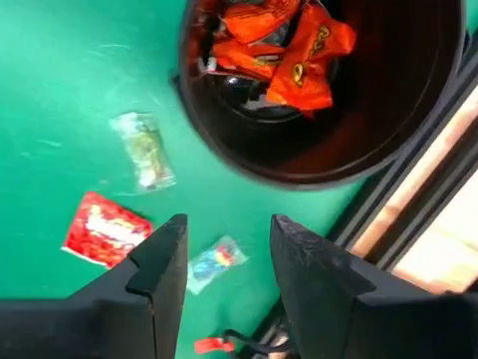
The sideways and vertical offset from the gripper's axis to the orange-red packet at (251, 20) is 0.9 in to the right and 3.2 in up.
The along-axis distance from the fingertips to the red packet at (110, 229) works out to 7.3 in.
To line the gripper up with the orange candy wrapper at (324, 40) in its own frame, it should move 3.0 in to the right and 2.7 in up.
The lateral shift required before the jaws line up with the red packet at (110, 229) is 4.2 in to the left.
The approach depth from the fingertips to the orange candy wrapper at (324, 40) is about 6.6 in.
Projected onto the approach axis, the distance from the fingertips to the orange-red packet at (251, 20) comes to 6.5 in.
